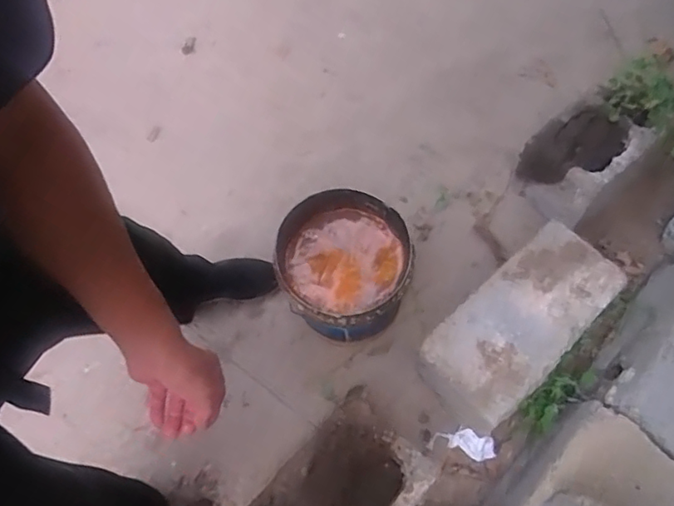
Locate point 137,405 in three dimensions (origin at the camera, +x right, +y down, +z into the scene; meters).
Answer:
(-0.408, 0.314, 1.159)

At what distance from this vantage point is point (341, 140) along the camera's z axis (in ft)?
4.537

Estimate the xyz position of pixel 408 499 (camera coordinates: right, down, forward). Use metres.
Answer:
(0.115, 0.396, 0.871)

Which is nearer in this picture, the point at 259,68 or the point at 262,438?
the point at 262,438

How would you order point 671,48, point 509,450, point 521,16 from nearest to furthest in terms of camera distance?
point 509,450 < point 671,48 < point 521,16

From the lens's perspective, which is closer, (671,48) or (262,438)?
(262,438)

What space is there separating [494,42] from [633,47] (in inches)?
14.75

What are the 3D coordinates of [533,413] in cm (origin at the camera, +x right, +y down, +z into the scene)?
(37.8, 30.8, 102.4)

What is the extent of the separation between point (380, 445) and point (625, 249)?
70.5 centimetres

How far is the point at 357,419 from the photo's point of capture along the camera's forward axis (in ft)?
3.053

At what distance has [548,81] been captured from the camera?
135.8 centimetres

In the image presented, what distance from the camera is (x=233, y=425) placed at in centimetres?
111.5

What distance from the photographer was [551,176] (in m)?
1.085

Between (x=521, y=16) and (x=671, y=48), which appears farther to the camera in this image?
(x=521, y=16)

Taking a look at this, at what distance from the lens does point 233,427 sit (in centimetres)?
111.5

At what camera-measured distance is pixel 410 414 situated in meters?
1.111

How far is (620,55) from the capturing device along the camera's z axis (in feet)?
4.410

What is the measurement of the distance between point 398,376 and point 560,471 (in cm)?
37.9

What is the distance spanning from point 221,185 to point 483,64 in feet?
2.544

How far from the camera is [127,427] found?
1134 millimetres

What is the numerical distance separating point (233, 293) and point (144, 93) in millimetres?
644

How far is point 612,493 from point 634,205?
68.0 centimetres

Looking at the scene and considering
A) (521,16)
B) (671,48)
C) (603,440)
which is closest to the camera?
(603,440)
